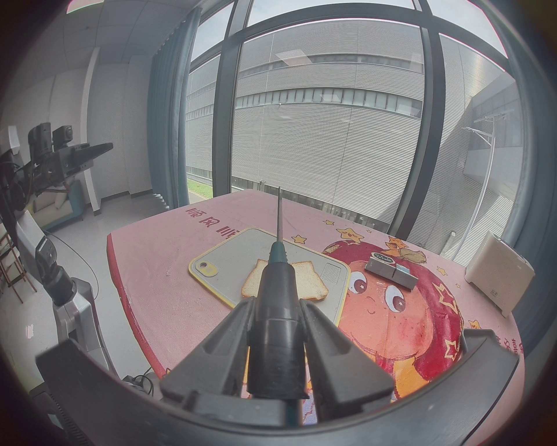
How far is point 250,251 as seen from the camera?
0.991 ft

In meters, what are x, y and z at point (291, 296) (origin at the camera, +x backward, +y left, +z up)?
(-0.072, -0.006, -0.037)

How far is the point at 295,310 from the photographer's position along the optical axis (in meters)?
0.067

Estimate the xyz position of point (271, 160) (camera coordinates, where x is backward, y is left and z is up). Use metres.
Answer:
(-1.091, 0.055, 0.470)

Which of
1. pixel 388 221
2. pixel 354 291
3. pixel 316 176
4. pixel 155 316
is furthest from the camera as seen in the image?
pixel 316 176

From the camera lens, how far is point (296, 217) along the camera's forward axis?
0.482 m

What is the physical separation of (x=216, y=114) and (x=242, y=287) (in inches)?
55.09

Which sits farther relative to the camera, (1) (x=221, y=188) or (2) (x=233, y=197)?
(1) (x=221, y=188)

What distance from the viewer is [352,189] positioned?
2.877 feet

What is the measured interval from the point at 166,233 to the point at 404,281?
21.45 inches

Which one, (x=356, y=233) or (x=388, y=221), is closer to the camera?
(x=356, y=233)

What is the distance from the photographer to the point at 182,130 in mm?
1366

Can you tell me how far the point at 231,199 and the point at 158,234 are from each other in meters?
0.295

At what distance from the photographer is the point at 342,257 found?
32.3 centimetres

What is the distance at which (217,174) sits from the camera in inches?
51.17

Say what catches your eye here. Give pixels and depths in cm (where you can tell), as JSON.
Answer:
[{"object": "bread", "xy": [307, 285], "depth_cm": 22.3}, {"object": "blade", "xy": [279, 214]}]

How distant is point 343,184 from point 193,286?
943 millimetres

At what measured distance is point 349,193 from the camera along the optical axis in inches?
35.26
